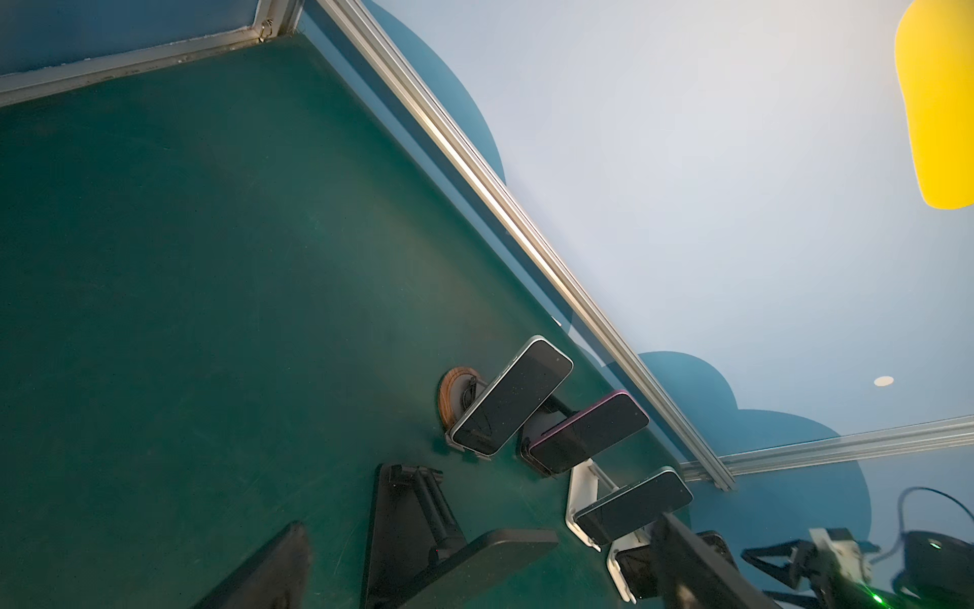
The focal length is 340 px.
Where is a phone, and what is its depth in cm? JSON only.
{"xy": [539, 366], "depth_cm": 35.1}
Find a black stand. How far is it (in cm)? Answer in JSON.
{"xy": [441, 559], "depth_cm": 22.9}
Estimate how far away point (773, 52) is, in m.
0.359
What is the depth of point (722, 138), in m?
0.418
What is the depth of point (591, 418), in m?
0.406
